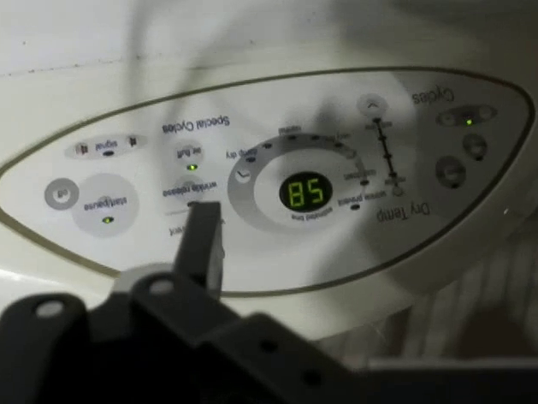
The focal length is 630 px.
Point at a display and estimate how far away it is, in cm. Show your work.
Pixel: (305, 193)
Edge pixels: (281, 198), (331, 185)
Span in pixels = √((331 - 281)² + (198 - 185)²) = 52 px
Real span ≈ 3.2 cm
Depth = focal length · real span / span in pixels = 630 · 3.2 / 52 = 38.8 cm
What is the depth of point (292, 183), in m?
0.383
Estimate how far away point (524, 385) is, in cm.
9.2
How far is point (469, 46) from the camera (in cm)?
45.2
